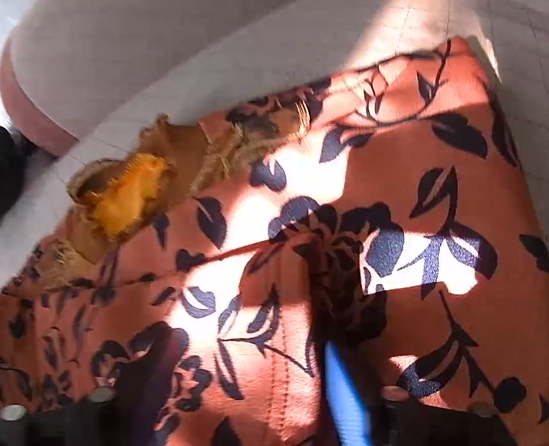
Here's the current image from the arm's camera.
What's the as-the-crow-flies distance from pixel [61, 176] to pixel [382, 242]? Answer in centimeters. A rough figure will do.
41 cm
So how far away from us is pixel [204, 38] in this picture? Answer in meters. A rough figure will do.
0.33 m
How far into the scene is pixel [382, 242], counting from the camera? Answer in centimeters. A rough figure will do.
13 cm
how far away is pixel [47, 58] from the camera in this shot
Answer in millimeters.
300 mm
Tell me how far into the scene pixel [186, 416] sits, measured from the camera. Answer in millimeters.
121 mm
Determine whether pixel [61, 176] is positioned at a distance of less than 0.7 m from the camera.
Yep
